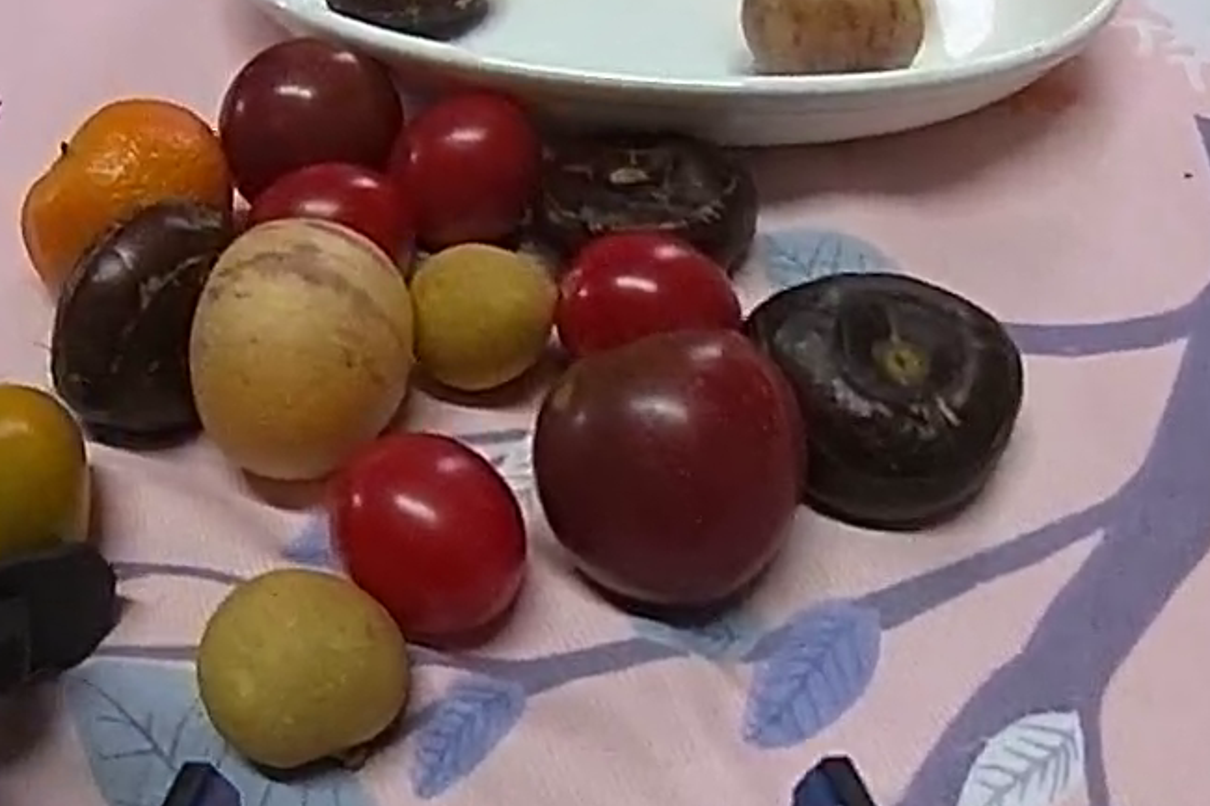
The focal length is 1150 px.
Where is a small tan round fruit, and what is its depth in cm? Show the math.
Pixel: (306, 671)
Edges: (202, 699), (400, 633)
Size in pixels = sqrt((400 - 202)^2 + (699 - 633)^2) = 209 px
Real size: about 2.8 cm
Depth = focal length * real size / size in pixels = 1150 * 2.8 / 209 = 15.4 cm
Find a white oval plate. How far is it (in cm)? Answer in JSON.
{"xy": [626, 23], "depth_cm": 28.1}
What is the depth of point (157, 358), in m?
0.184
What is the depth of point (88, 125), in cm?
21.2
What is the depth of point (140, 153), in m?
0.205
